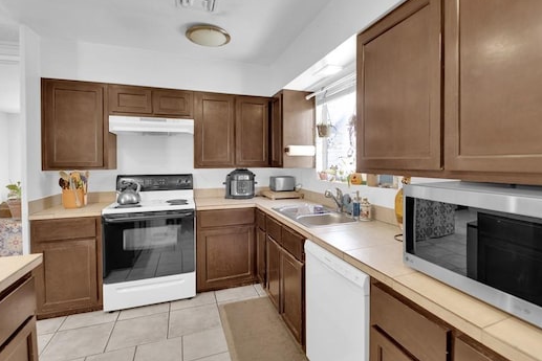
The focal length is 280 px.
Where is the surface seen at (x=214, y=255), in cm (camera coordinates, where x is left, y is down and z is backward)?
(56, 76, -296)

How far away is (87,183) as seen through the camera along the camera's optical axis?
10.0ft

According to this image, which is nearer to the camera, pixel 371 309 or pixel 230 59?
pixel 371 309

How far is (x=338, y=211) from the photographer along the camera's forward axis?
2.44 m

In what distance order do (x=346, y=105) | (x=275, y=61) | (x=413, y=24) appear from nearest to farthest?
(x=413, y=24), (x=346, y=105), (x=275, y=61)

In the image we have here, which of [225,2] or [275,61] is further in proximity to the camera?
[275,61]

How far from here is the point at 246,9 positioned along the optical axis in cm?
212

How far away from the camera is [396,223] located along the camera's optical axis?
6.08 feet

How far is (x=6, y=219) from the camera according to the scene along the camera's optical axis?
280 cm

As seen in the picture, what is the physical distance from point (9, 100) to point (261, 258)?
4.00 m

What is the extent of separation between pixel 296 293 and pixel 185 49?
8.57 ft

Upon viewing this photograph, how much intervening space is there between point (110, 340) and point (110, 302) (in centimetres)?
44

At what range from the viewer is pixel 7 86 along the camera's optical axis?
338 centimetres

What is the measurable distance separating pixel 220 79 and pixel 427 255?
9.62ft

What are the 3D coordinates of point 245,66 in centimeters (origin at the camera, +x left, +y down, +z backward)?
(29, -140, -337)

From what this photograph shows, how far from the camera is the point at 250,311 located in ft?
8.48

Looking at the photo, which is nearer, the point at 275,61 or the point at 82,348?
the point at 82,348

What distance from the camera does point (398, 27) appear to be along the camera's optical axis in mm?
1308

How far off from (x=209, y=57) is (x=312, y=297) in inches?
107

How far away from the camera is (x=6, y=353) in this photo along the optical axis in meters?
1.18

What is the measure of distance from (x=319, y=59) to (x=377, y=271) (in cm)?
166

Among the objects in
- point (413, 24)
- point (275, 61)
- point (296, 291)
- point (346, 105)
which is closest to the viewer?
point (413, 24)

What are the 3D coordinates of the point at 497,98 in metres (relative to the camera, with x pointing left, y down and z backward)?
(-0.77, -0.28, -0.87)
